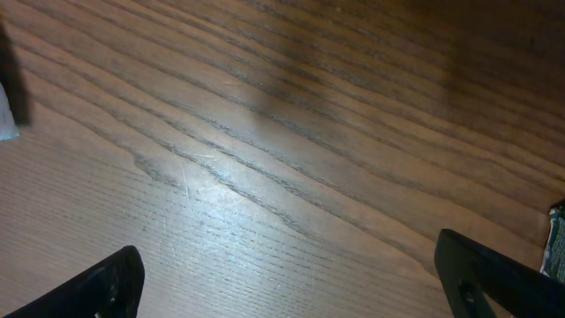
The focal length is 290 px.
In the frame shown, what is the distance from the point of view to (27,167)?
0.17 m

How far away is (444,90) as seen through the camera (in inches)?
5.27

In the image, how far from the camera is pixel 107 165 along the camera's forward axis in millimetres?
168

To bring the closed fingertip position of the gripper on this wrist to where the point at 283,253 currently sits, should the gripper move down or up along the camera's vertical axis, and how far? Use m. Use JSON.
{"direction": "down", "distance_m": 0.023}

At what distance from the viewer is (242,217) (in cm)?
16.9

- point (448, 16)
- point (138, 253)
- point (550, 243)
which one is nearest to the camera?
point (138, 253)

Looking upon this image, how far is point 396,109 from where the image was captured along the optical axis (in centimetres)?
13.9

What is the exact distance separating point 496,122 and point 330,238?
4.06 inches

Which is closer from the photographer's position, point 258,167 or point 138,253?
point 138,253

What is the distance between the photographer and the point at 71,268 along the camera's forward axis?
0.654 feet

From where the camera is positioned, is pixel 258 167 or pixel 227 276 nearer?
pixel 258 167

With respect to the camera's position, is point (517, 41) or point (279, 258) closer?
point (517, 41)

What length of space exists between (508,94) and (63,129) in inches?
9.20

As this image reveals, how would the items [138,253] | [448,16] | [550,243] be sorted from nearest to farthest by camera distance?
1. [138,253]
2. [448,16]
3. [550,243]

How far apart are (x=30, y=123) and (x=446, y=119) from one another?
22.8 cm

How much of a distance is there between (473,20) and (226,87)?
0.12 meters

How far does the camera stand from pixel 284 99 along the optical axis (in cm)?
14.4

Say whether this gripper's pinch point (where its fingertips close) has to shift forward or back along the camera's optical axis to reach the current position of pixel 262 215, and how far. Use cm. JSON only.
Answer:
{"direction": "forward", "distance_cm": 7.2}

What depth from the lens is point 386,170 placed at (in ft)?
0.49

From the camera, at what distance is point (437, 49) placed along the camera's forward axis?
5.06 inches

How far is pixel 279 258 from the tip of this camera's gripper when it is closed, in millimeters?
86

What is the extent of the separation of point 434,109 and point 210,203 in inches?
5.10

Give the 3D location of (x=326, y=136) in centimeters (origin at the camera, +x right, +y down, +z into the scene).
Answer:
(2.4, -1.1, 14.7)

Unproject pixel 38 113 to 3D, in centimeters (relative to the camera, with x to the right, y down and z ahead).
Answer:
(-13.8, -2.5, 16.2)

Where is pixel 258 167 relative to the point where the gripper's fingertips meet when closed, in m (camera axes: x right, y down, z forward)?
(-0.012, -0.030, 0.063)

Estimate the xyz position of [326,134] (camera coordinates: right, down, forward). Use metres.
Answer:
(0.024, -0.012, 0.147)

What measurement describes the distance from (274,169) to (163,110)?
67 mm
